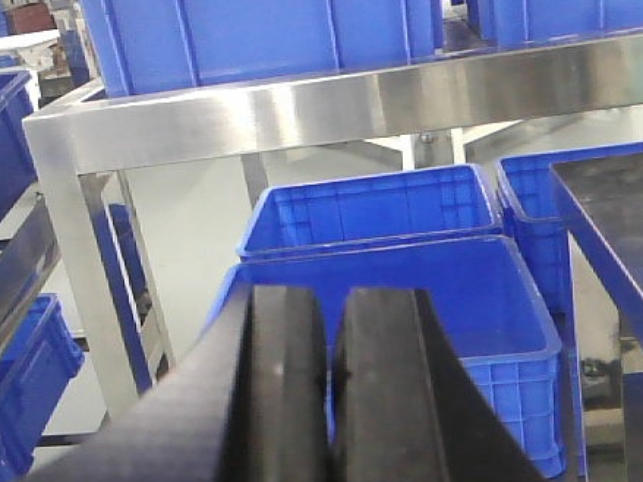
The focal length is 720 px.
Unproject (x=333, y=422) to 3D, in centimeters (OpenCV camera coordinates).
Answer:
(0.1, 2.2, 9.2)

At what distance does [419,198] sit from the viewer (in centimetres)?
140.0

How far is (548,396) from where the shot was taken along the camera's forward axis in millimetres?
828

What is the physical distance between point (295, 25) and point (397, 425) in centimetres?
59.5

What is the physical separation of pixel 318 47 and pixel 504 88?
16.9 centimetres

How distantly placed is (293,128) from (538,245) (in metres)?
0.548

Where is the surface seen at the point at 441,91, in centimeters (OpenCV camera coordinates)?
(10.3, -12.8, 61.3)

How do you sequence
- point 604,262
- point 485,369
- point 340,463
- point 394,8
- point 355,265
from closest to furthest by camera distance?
point 340,463, point 604,262, point 394,8, point 485,369, point 355,265

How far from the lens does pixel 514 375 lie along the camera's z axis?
81.9cm

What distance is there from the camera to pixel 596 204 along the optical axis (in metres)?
0.545

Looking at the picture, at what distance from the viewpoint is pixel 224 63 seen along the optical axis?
0.659 meters

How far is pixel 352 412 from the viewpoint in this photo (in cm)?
8.9

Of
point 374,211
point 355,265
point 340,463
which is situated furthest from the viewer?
point 374,211

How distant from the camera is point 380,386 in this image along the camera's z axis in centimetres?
9.3

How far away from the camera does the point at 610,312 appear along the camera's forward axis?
2.158 ft

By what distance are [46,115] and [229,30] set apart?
183 mm

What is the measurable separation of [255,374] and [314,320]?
0.051 ft

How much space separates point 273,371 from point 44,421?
52.29 inches

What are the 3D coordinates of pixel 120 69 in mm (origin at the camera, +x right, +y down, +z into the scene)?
(-184, -157, 652)

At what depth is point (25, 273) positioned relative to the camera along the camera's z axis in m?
1.134

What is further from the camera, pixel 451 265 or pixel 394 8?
pixel 451 265

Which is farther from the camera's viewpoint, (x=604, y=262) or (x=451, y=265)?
(x=451, y=265)

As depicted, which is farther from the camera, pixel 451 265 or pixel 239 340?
pixel 451 265
